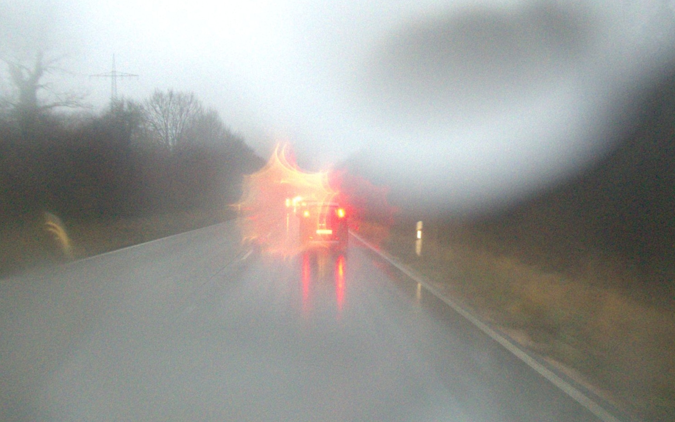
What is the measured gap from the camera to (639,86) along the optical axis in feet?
67.2

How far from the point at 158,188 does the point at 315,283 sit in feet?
90.8

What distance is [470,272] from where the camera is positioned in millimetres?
15684

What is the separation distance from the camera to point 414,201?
62.3 ft

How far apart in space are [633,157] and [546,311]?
841 centimetres

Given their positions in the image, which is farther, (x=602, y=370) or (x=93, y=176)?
(x=93, y=176)

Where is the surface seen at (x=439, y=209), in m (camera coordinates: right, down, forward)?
(2.65, -0.04, 19.11)

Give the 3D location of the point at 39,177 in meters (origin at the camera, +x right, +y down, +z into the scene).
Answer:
(-10.74, -1.14, 26.21)

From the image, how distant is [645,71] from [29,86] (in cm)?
2493

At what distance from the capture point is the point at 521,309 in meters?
9.92

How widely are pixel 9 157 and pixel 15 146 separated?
395mm

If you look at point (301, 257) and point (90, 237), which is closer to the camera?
point (301, 257)

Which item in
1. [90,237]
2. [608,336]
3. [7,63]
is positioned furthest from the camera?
[7,63]

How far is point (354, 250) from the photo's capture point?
938 inches

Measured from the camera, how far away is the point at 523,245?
77.4 feet

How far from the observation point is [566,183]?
23.5 metres

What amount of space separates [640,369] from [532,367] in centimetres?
96

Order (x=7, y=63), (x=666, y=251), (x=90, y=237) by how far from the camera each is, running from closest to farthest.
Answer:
1. (x=666, y=251)
2. (x=90, y=237)
3. (x=7, y=63)

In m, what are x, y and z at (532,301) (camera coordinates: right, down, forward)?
(2.74, 1.21, 10.40)

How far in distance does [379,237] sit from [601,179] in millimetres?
5599

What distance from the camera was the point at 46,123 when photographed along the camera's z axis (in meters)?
28.1

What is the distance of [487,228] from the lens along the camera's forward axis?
95.0 feet

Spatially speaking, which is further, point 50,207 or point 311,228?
point 50,207
